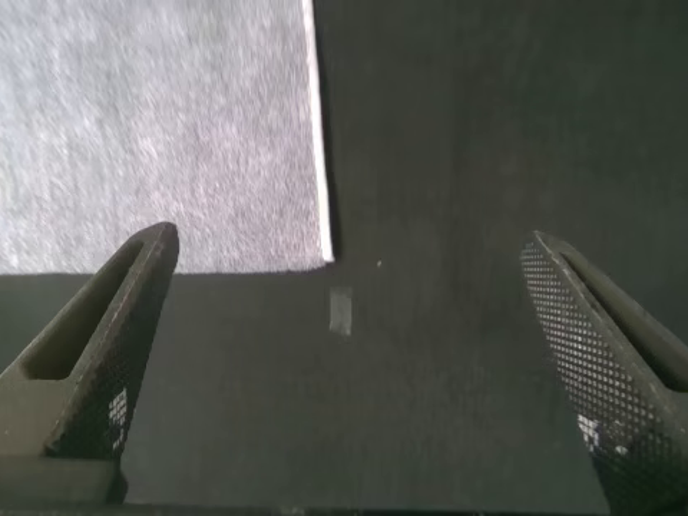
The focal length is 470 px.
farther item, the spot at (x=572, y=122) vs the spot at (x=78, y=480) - The spot at (x=572, y=122).
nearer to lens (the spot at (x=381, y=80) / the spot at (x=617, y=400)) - The spot at (x=617, y=400).
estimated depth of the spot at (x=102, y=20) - 283 mm.
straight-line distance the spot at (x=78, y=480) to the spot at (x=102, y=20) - 311 mm.
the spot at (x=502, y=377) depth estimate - 287 mm.
